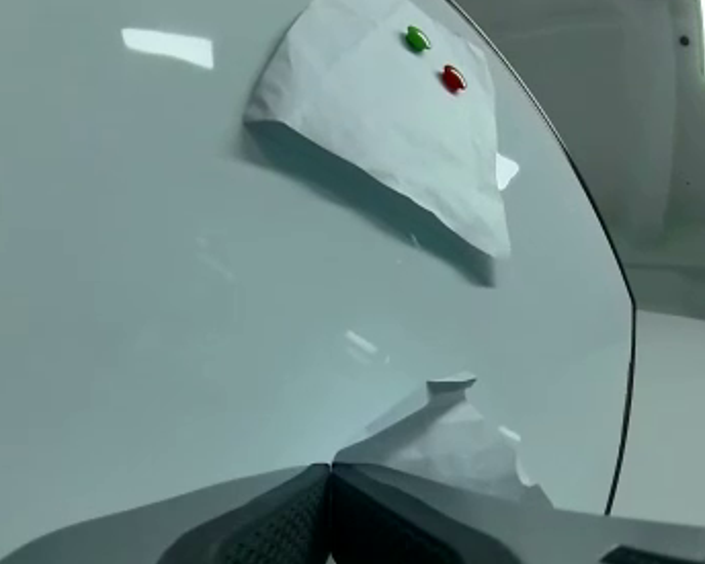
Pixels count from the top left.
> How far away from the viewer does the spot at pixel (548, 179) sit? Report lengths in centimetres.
The depth is 35.3 cm.
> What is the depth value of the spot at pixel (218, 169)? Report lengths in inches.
About 5.1 in from the camera.
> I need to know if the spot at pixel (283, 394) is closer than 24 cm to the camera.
yes
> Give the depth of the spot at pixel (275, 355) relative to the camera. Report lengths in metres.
Depth: 0.123 m.
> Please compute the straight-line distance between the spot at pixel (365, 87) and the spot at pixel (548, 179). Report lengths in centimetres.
Roughly 28.7 cm in a straight line.
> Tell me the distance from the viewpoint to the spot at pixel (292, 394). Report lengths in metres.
Roughly 0.123 m from the viewpoint.
